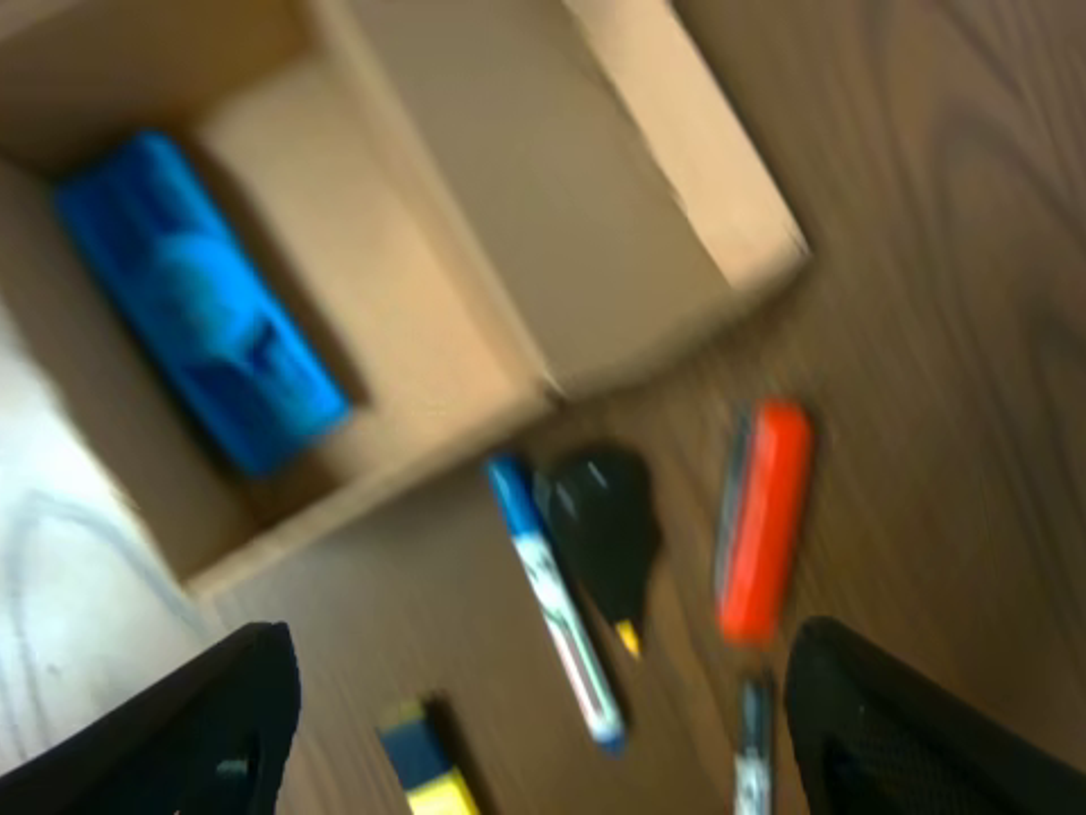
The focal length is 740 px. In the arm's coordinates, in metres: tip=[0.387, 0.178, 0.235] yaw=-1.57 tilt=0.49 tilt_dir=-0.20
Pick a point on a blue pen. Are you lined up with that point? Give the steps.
Blue pen: pixel (510, 487)
Spot straight below the gripper: (482, 504)
Gap right in the picture ~ 0.012 m
Gap up in the picture ~ 0.008 m
Picture right, in the arm's axes = (cos(yaw), sin(yaw)) = (cos(-1.57), sin(-1.57)) = (0.001, -1.000)
Picture up, in the arm's axes = (-sin(yaw), cos(yaw)) = (1.000, 0.001)
Move = gap right * picture right + gap up * picture up = 0.012 * (0.001, -1.000) + 0.008 * (1.000, 0.001) = (0.008, -0.012) m
Goal = tip + move = (0.387, 0.178) + (0.008, -0.012) = (0.395, 0.166) m
Distance to move = sqrt(0.008**2 + (-0.012)**2) = 0.014 m
Lined up (within 0.02 m)? 0.014 < 0.02, so yes
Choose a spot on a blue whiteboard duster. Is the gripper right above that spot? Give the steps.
Blue whiteboard duster: pixel (159, 245)
Spot straight below the gripper: (482, 504)
Gap right in the picture ~ -0.137 m
Gap up in the picture ~ 0.109 m
Picture right, in the arm's axes = (cos(yaw), sin(yaw)) = (cos(-1.57), sin(-1.57)) = (0.001, -1.000)
Picture up, in the arm's axes = (-sin(yaw), cos(yaw)) = (1.000, 0.001)
Move = gap right * picture right + gap up * picture up = -0.137 * (0.001, -1.000) + 0.109 * (1.000, 0.001) = (0.109, 0.137) m
Goal = tip + move = (0.387, 0.178) + (0.109, 0.137) = (0.496, 0.315) m
Distance to move = sqrt(0.109**2 + 0.137**2) = 0.175 m
Lined up (within 0.02 m)? 0.175 >= 0.02, so no
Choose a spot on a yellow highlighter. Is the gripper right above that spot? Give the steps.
Yellow highlighter: pixel (431, 777)
Spot straight below the gripper: (482, 504)
Gap right in the picture ~ -0.021 m
Gap up in the picture ~ -0.118 m
Picture right, in the arm's axes = (cos(yaw), sin(yaw)) = (cos(-1.57), sin(-1.57)) = (0.001, -1.000)
Picture up, in the arm's axes = (-sin(yaw), cos(yaw)) = (1.000, 0.001)
Move = gap right * picture right + gap up * picture up = -0.021 * (0.001, -1.000) + (-0.118) * (1.000, 0.001) = (-0.118, 0.021) m
Goal = tip + move = (0.387, 0.178) + (-0.118, 0.021) = (0.269, 0.199) m
Distance to move = sqrt((-0.118)**2 + 0.021**2) = 0.120 m
Lined up (within 0.02 m)? 0.120 >= 0.02, so no
